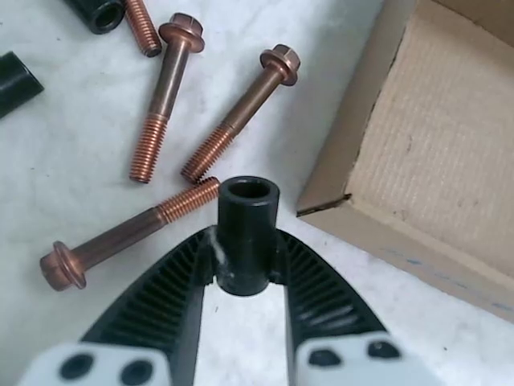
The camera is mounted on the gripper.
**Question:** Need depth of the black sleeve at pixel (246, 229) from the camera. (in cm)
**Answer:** 12

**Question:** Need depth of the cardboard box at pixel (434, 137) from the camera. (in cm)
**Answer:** 22

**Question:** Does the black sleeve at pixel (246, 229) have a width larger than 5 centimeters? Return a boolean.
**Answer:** False

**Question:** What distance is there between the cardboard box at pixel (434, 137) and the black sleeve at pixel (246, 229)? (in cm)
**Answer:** 15

